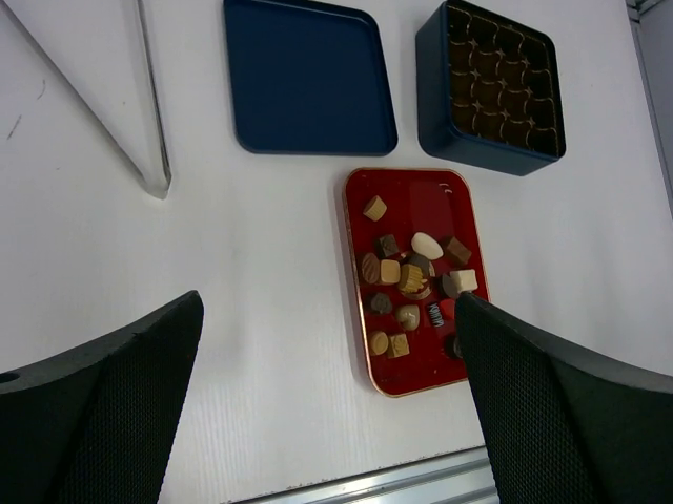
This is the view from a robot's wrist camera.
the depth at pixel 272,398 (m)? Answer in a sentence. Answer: That's 0.379 m.
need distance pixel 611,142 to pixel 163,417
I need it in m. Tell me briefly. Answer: Approximately 0.763 m.
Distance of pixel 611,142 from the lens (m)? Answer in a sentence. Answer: I'd say 0.655 m.
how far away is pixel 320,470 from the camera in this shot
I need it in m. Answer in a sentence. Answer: I'd say 0.383 m.
